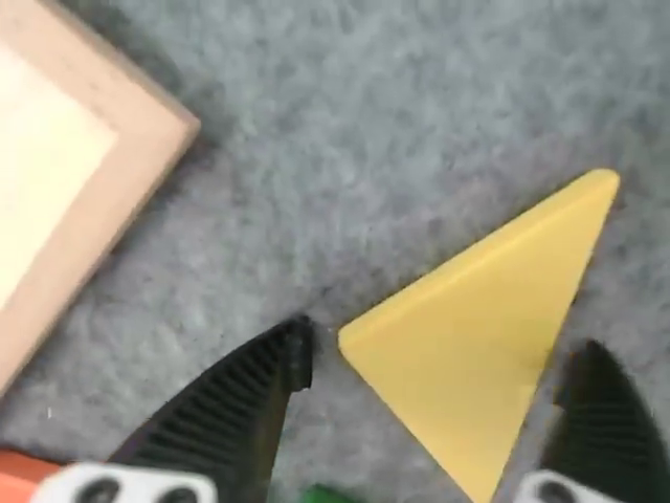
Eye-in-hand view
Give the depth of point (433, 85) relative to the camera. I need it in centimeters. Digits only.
9.4

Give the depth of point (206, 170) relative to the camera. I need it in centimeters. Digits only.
10.0

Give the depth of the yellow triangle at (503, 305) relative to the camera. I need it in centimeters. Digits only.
11.1

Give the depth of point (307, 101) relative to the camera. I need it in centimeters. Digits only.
9.4

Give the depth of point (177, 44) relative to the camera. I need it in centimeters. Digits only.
9.0

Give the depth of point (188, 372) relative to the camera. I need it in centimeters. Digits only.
11.8

